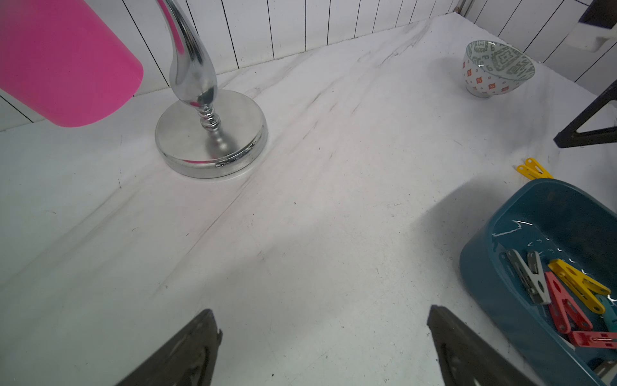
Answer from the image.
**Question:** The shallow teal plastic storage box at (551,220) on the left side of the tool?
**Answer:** no

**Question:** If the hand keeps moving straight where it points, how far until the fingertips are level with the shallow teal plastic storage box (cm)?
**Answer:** 16.3 cm

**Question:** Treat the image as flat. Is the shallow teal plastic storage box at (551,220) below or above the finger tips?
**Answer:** above

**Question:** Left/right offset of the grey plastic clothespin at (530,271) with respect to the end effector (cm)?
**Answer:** right: 24.5 cm

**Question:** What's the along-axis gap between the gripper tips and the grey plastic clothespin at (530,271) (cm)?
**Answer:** 12.0 cm

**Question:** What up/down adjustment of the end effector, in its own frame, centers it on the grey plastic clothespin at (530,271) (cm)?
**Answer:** down: 9.8 cm

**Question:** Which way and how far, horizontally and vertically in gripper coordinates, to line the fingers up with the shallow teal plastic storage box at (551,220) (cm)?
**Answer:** right: 29.4 cm and down: 6.2 cm

